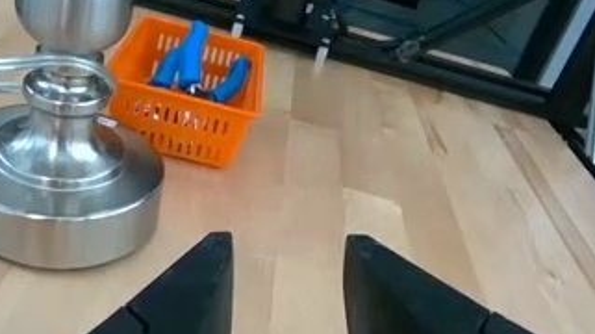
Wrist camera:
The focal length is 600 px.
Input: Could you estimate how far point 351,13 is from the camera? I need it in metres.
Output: 1.033 m
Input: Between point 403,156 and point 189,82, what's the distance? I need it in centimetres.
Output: 21.7 cm
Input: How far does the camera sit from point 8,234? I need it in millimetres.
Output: 299 mm
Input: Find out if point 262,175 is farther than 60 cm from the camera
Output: no
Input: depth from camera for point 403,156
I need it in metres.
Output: 0.575 m
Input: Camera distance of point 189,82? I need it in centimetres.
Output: 47.3 cm
